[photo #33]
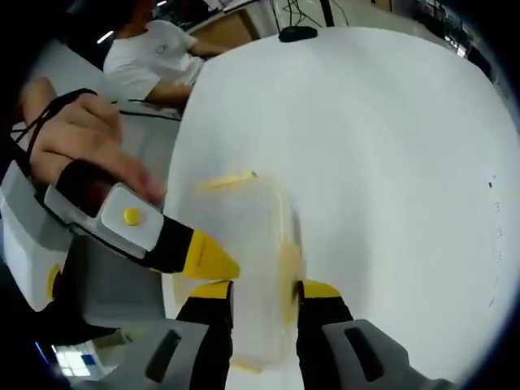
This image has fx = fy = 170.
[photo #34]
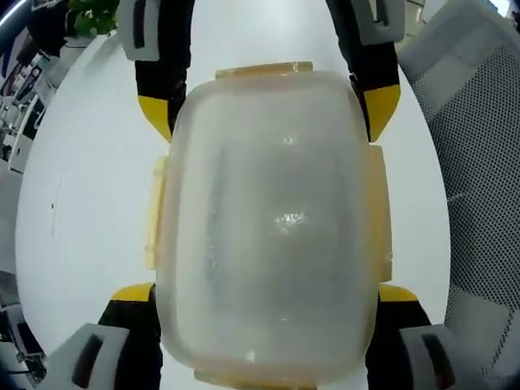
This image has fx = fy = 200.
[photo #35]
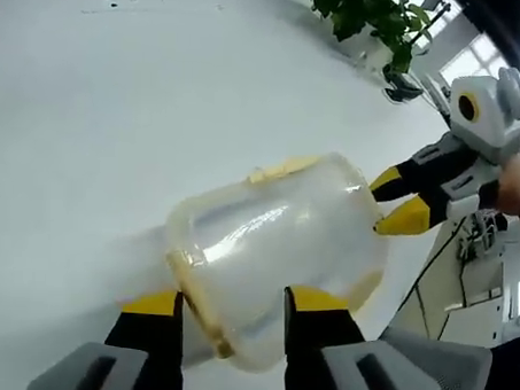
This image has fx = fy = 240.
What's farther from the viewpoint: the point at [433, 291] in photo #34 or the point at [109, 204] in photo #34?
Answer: point at [109, 204] in photo #34
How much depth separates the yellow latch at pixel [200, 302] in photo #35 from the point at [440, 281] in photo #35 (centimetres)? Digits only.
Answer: 184.9
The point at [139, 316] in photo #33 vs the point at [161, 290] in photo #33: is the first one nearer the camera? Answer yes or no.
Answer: Yes
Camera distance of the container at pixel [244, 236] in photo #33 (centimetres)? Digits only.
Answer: 21.2
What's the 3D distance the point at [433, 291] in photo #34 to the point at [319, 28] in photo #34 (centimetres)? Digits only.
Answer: 34.8
